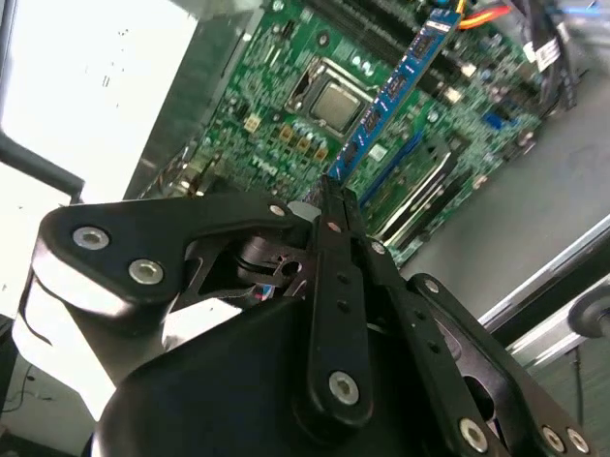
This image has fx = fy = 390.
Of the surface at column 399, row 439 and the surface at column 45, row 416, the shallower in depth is the surface at column 399, row 439.
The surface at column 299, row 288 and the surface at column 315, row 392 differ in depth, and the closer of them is the surface at column 315, row 392.
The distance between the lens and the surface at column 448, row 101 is 309 millimetres.
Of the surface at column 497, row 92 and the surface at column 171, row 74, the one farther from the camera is the surface at column 497, row 92.
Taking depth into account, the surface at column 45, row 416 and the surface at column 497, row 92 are 2497 millimetres apart.
